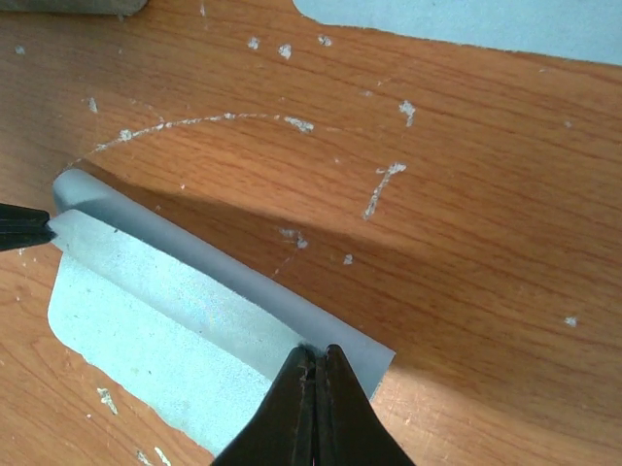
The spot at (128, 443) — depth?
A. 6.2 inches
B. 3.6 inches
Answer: A. 6.2 inches
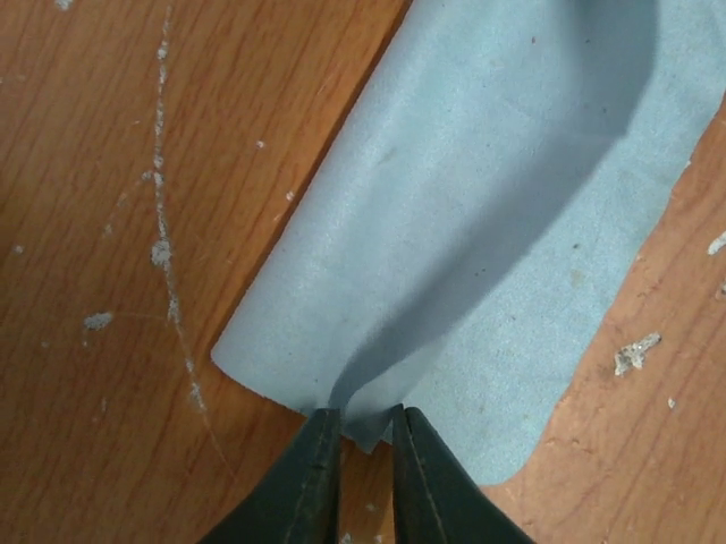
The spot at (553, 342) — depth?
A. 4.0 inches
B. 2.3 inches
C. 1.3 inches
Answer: A. 4.0 inches
